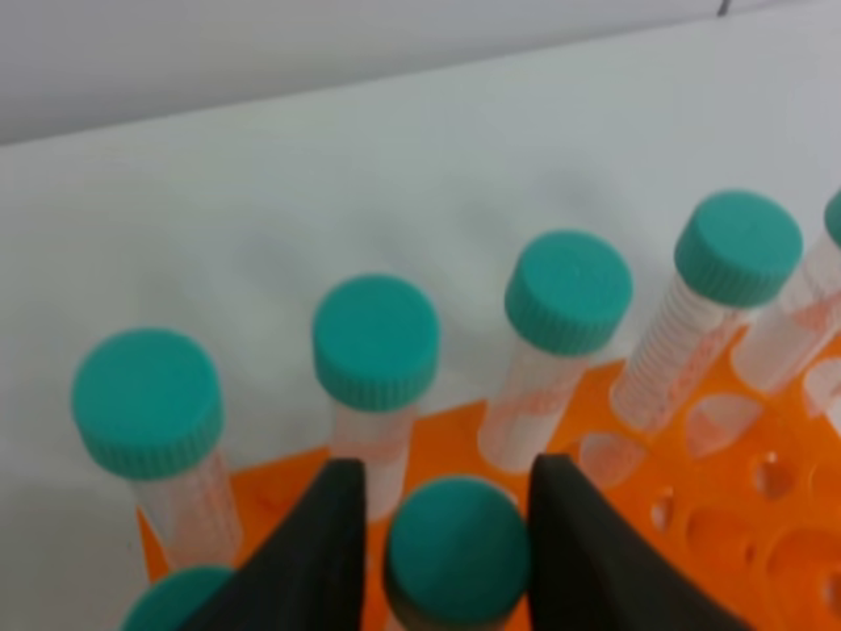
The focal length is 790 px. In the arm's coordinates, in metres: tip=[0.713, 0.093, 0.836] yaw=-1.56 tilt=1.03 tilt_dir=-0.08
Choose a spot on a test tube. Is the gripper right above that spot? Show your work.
Test tube: at (457, 550)
Going straight down, the gripper lands at: (449, 514)
Error right in the image ≈ -0.002 m
Error up in the image ≈ -0.011 m
Image right, in the arm's axes = (cos(yaw), sin(yaw)) = (cos(-1.56), sin(-1.56)) = (0.011, -1.000)
Image up, in the arm's axes = (-sin(yaw), cos(yaw)) = (1.000, 0.011)
Move = error right * image right + error up * image up = -0.002 * (0.011, -1.000) + (-0.011) * (1.000, 0.011) = (-0.011, 0.002) m
Target = tip + move = (0.713, 0.093) + (-0.011, 0.002) = (0.702, 0.095) m
Distance to move = sqrt((-0.011)^2 + 0.002^2) = 0.011 m
Lined up (within 0.02 m)? 0.011 < 0.02, so yes
